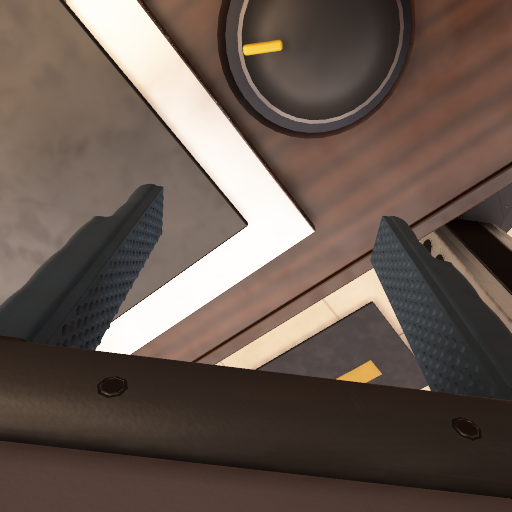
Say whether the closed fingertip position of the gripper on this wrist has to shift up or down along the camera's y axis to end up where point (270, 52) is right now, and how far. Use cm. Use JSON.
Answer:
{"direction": "up", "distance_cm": 11.0}

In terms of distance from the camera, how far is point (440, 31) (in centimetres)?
31.2

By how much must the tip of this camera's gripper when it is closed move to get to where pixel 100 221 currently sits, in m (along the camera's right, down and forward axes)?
(-0.062, 0.003, -0.052)

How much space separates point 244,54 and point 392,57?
9.4cm

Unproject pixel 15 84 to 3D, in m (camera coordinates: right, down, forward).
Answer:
(-0.172, -0.123, 0.315)

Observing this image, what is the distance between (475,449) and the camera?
6.9 cm

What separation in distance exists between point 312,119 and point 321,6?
2.63 inches

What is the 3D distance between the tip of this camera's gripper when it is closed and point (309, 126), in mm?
137

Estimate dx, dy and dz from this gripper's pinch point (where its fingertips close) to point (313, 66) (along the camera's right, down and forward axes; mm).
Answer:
(29, -102, 64)

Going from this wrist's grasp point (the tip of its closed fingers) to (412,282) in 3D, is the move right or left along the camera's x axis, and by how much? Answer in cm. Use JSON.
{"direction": "right", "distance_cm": 4.9}

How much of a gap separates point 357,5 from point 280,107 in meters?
0.073

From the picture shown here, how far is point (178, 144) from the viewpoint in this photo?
13.02 inches

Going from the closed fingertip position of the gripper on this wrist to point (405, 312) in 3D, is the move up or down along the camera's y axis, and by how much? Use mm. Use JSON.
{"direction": "down", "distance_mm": 35}

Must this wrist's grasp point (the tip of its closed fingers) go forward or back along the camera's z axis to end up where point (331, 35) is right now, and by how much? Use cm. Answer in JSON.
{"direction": "forward", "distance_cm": 5.6}

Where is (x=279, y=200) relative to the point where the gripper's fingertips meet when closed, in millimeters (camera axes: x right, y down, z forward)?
(12, -30, 147)

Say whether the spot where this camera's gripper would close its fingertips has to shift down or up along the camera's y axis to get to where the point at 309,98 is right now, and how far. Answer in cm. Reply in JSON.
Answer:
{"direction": "up", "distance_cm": 8.6}

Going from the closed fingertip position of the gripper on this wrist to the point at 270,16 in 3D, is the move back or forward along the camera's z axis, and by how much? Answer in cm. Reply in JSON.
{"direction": "forward", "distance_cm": 5.4}

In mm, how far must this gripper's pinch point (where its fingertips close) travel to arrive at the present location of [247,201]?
151

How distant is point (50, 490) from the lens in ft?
0.175

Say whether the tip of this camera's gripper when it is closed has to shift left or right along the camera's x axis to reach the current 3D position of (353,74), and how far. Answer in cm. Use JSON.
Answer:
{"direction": "right", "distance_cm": 5.4}
